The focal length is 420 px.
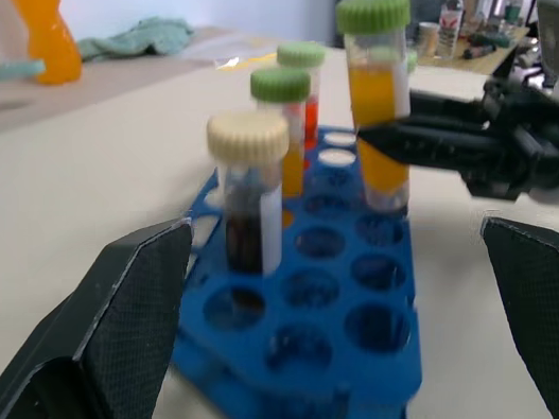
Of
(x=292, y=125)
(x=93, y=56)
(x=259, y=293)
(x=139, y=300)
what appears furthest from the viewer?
(x=93, y=56)

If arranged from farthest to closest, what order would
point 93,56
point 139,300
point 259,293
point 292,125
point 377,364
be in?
point 93,56 > point 292,125 > point 259,293 > point 377,364 > point 139,300

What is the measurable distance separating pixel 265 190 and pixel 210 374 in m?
0.094

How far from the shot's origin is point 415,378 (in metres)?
0.157

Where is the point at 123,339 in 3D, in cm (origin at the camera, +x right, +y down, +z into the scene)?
(-2.5, 2.1, 6.8)

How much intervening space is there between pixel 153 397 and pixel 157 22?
76.9 centimetres

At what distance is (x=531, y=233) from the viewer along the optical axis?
81 millimetres

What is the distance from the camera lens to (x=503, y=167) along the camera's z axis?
0.209 meters

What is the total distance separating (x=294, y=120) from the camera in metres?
0.236

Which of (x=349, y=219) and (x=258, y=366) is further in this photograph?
(x=349, y=219)

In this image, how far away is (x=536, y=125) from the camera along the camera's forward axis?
20.7cm

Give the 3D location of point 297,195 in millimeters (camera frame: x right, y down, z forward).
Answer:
(12, -9, 264)

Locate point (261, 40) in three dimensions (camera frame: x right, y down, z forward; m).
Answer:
(-0.034, -0.316, 0.778)

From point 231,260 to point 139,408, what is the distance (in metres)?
0.134

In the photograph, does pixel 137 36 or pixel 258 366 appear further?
pixel 137 36

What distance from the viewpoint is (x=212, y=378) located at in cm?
20.3

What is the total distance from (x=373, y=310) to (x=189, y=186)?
21.2 cm

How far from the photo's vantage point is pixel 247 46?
0.739 metres

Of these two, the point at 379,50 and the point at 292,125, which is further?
the point at 292,125

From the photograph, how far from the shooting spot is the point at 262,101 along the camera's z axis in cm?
22.9

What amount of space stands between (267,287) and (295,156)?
0.088m

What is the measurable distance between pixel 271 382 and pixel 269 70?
6.40 inches

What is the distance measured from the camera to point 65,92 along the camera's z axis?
54.7cm
